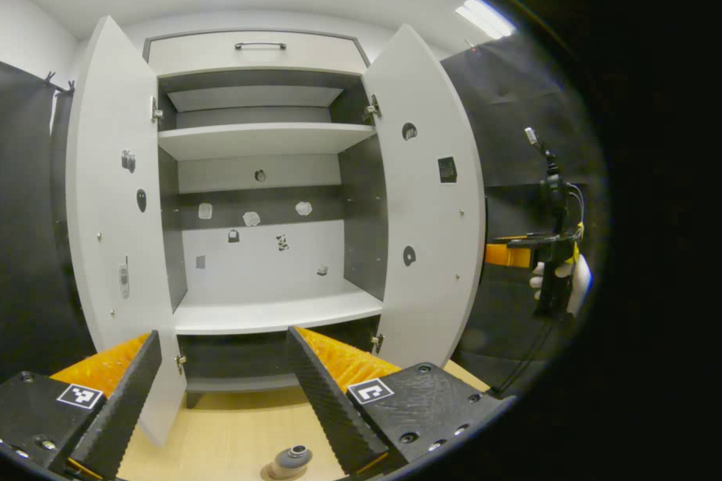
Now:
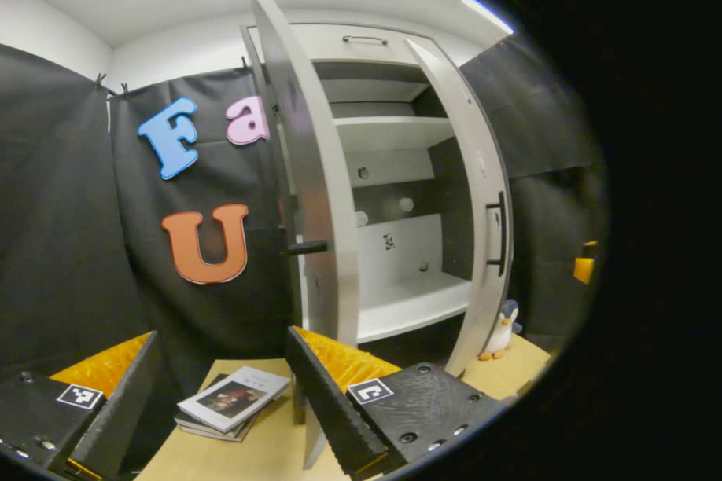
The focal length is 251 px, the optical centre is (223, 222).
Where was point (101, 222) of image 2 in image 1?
[37, 208]
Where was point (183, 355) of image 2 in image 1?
hidden
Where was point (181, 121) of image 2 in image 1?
hidden
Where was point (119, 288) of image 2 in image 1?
[48, 268]
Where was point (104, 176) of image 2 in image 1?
[43, 167]
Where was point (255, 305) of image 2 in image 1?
hidden
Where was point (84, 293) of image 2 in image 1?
[18, 270]
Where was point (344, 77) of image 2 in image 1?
[236, 84]
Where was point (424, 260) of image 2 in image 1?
[322, 264]
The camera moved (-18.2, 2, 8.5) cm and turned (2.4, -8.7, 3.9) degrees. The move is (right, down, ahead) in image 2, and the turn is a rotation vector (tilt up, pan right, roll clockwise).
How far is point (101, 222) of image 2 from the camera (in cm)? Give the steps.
Match in image 1: (37, 208)
Lens distortion: too large to triangulate
Estimated depth ~ 82.5 cm
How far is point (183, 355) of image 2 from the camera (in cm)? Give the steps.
Match in image 1: hidden, so can't triangulate
Estimated depth ~ 94.0 cm
